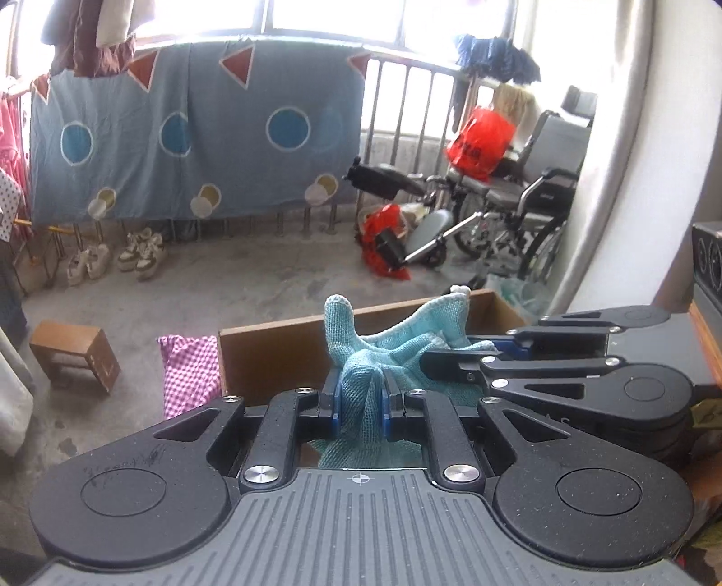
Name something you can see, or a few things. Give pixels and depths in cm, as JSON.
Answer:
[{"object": "open cardboard box", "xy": [275, 356], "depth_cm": 36.5}, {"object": "pink checked cloth", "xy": [190, 374], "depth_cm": 39.2}, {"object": "wheelchair", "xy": [519, 203], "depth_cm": 113.6}, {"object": "small wooden stool", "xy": [75, 356], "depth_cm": 77.5}, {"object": "teal knitted cloth", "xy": [361, 383], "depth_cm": 12.7}]

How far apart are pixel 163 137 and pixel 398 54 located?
1.204m

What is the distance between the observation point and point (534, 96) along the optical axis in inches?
65.23

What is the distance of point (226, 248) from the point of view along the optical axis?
5.352 feet

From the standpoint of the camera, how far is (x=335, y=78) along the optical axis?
1359mm

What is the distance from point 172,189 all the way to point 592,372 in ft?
5.681

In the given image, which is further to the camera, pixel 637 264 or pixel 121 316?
pixel 121 316

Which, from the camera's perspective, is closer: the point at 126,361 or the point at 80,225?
the point at 126,361

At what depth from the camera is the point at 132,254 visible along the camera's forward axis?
4.459ft

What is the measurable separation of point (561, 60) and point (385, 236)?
62.23 inches

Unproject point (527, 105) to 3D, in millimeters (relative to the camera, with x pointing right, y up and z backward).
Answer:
(1039, 1207, -1699)

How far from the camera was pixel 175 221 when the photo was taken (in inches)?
60.46

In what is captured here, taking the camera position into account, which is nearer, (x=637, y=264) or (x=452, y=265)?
(x=637, y=264)

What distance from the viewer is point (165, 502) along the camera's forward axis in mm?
45

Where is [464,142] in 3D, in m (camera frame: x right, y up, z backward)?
(0.436, 0.663, -1.300)

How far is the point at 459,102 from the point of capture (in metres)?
1.608

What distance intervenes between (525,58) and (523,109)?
72.0 cm

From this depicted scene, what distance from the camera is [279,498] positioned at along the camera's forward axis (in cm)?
5.3
